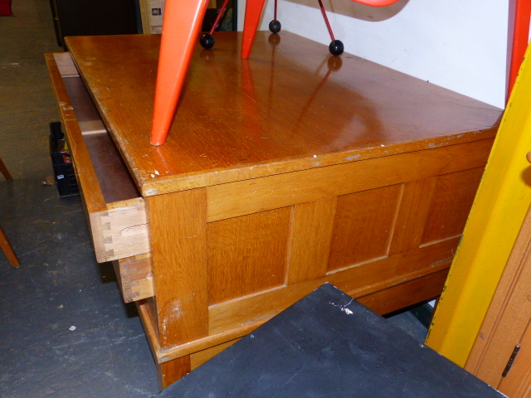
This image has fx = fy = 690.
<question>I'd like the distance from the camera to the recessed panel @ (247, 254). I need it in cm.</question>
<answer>roughly 176 cm</answer>
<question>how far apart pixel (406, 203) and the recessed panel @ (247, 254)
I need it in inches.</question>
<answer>roughly 19 in</answer>
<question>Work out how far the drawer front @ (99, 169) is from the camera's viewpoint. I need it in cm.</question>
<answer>roughly 197 cm</answer>
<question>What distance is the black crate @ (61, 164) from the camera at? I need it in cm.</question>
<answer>roughly 330 cm</answer>
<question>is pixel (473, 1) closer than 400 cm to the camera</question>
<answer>yep</answer>
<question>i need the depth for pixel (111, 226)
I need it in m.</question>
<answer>roughly 1.61 m</answer>
